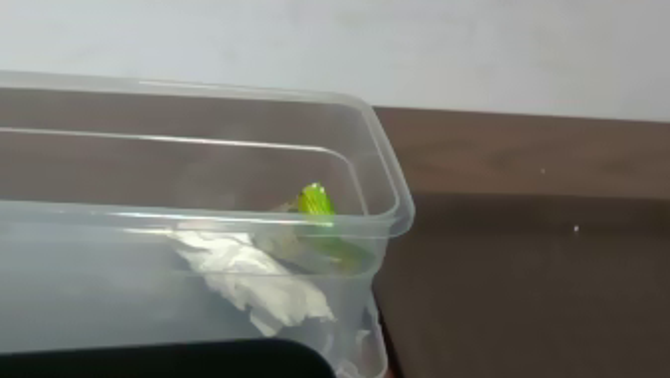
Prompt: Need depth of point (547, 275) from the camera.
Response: Roughly 41.7 centimeters

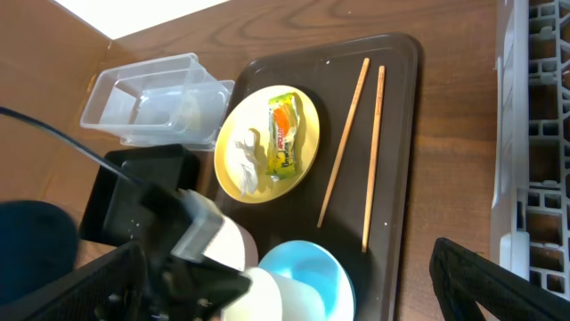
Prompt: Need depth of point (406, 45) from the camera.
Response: Roughly 37.6 centimeters

